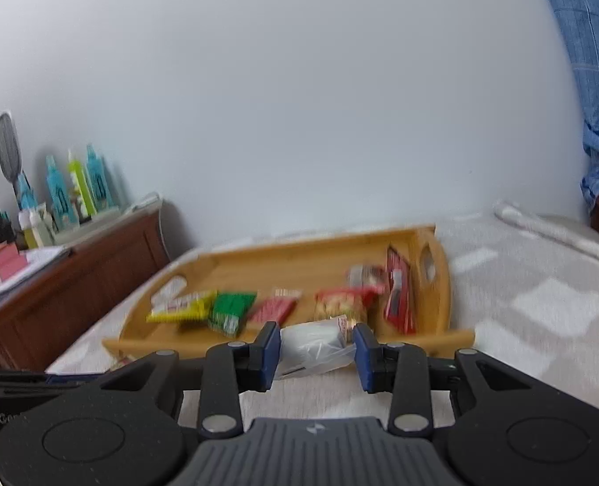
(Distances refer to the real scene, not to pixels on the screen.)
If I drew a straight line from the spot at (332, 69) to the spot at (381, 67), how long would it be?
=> Around 9.3 centimeters.
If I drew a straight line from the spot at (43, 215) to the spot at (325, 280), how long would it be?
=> Around 67.6 centimeters.
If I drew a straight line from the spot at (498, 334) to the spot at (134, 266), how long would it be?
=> Around 66.9 centimeters.
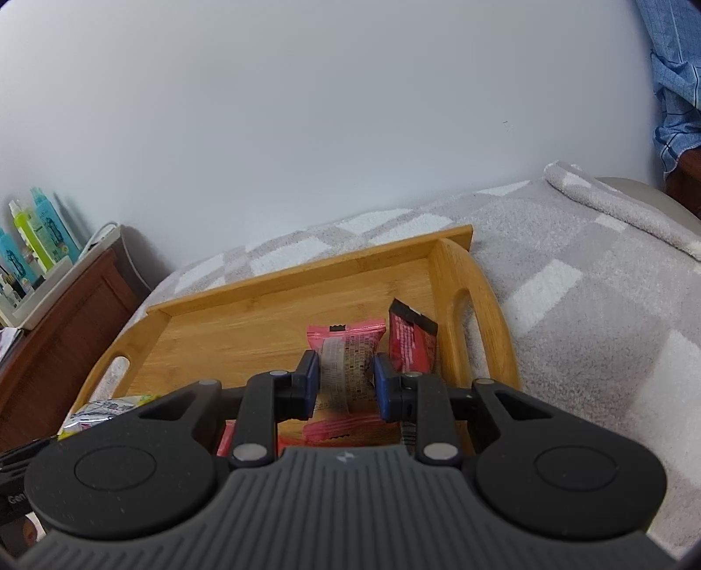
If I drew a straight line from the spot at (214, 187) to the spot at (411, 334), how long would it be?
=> Around 43.5 centimeters.
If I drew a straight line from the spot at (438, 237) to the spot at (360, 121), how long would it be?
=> Around 23.1 centimeters.
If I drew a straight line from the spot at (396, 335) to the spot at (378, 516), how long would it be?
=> Around 13.9 centimeters.
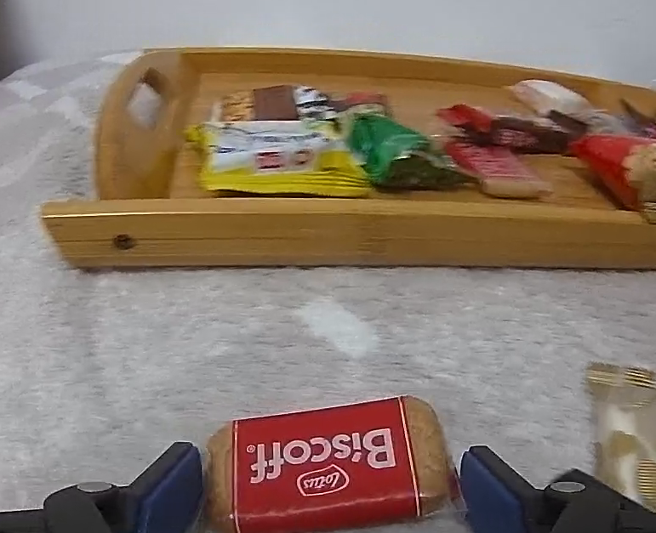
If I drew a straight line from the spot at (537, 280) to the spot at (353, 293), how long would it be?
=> Around 7.8 centimeters.
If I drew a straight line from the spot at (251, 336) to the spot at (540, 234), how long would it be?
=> Around 12.1 centimeters.
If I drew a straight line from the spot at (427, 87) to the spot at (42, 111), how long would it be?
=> Around 27.2 centimeters.
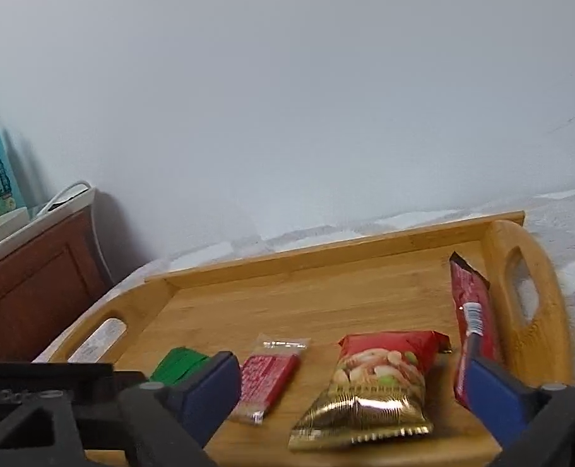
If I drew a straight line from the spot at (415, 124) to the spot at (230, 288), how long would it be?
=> Around 30.3 centimeters.
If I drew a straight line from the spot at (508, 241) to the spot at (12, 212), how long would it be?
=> Around 64.8 centimeters.
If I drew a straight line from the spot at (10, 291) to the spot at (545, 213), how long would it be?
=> Around 64.1 centimeters.
